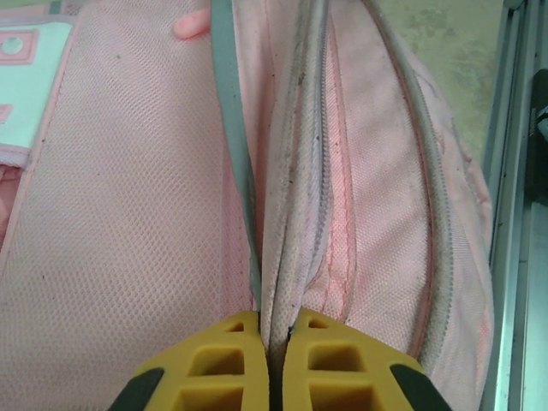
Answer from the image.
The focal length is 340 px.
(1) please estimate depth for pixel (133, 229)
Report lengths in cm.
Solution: about 12 cm
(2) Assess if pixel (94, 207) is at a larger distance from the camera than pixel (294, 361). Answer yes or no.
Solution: yes
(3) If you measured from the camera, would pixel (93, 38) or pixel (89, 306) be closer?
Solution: pixel (89, 306)
